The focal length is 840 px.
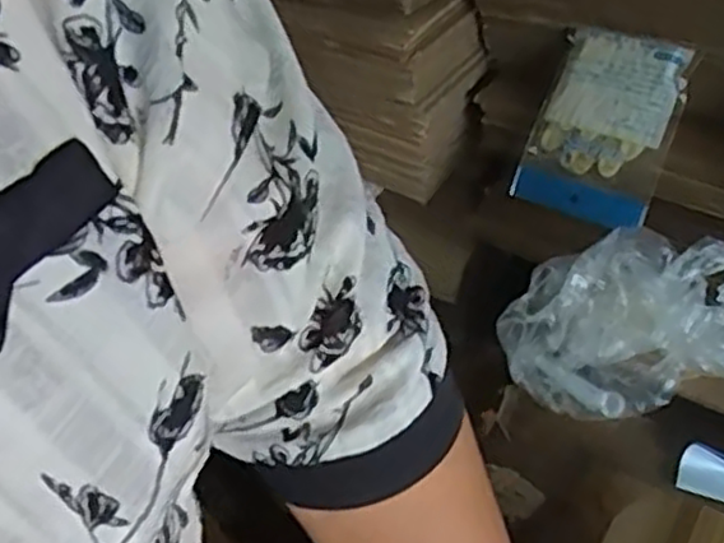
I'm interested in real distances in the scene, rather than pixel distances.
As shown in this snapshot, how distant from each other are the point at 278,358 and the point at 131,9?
145 millimetres

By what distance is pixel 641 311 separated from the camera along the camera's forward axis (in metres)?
0.66

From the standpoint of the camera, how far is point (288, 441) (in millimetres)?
343

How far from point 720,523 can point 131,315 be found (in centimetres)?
47.0

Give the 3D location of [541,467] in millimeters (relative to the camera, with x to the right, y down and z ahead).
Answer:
(156, 169, 720)

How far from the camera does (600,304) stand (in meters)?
0.68

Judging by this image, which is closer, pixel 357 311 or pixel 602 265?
pixel 357 311

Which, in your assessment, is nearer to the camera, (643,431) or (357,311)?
(357,311)

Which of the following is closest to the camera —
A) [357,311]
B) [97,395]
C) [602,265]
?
[97,395]

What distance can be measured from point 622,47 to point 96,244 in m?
0.65

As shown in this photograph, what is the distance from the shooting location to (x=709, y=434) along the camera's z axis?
27.23 inches

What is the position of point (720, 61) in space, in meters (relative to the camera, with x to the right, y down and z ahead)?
(0.316, -0.184, 0.700)

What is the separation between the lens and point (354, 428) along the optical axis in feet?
1.10

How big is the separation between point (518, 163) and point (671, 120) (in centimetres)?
15.2

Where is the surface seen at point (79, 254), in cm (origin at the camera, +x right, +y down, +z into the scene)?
(-6.2, -0.4, 19.6)

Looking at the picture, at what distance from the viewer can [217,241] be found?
25.6cm

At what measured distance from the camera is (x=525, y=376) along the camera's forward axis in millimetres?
736

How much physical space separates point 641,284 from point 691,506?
0.17 metres

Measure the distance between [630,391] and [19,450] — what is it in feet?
1.95

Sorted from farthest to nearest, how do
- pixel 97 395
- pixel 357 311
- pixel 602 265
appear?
pixel 602 265 → pixel 357 311 → pixel 97 395

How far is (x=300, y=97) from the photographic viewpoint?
273 millimetres

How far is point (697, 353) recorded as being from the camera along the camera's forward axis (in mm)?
667
